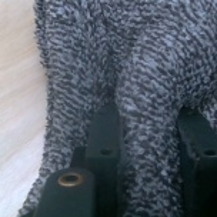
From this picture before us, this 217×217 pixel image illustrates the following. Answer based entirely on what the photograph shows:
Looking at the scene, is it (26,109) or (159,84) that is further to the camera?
(26,109)

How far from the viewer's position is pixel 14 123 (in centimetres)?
12.4

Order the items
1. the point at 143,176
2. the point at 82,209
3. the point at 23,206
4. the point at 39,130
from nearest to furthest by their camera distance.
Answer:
the point at 82,209
the point at 143,176
the point at 23,206
the point at 39,130

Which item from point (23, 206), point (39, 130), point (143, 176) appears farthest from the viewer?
point (39, 130)

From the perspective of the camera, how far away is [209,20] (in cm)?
8.6

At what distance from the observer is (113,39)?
9.2 centimetres

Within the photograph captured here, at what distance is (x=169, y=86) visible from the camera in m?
0.082

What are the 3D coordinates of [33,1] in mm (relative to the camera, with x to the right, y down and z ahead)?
(-35, -49, 145)

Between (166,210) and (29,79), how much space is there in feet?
0.268

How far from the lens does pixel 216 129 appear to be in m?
0.090

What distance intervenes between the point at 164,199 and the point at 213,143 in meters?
0.018

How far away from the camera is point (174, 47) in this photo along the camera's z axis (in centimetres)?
8.3

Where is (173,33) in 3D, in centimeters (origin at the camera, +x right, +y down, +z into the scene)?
(1.8, -2.0, 8.4)

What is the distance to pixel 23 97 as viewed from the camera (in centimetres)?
12.8

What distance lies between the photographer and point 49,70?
0.315 feet

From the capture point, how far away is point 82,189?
0.061 metres

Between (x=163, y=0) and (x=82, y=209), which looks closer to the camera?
(x=82, y=209)

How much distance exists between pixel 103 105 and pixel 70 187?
38 millimetres

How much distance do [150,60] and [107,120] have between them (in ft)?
0.065

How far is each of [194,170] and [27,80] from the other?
85 mm

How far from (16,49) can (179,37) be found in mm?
79

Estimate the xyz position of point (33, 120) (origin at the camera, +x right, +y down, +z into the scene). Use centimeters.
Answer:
(-3.0, 0.5, 12.5)
